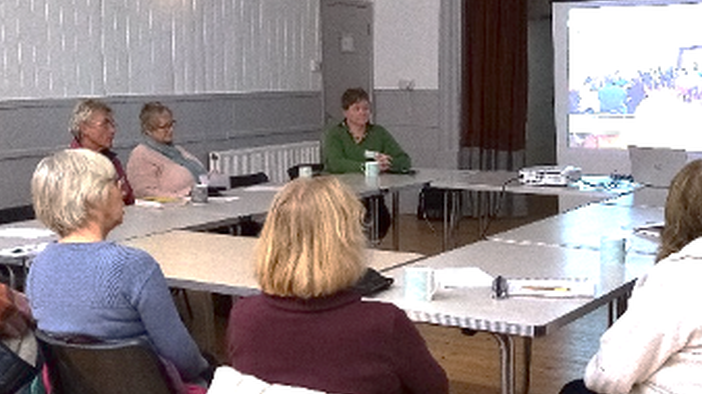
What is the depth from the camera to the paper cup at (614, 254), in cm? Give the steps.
Edges: (613, 234), (613, 268)
Actual size across the line of sight ≈ 11.1 cm
Size in the image = 268 - 234 = 34 px
Focal length ≈ 1040 px
Depth = focal length · actual size / size in the image = 1040 · 11.1 / 34 = 339.5 cm
